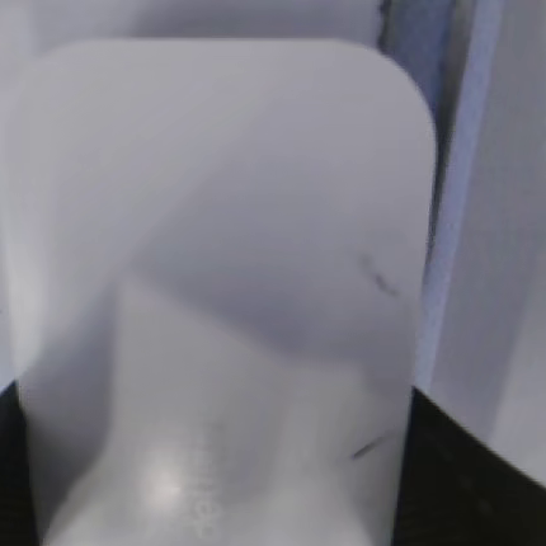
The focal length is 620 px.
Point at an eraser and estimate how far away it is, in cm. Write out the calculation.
Pixel: (225, 191)
Opposite edges: (12, 324), (415, 324)
Apparent size = 415 - 12 = 403 px
True size ≈ 6.0 cm
Depth = focal length × true size / apparent size = 620 × 6.0 / 403 = 9.2 cm
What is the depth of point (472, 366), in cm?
13.1
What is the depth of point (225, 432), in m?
0.095
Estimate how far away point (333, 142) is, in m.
0.083
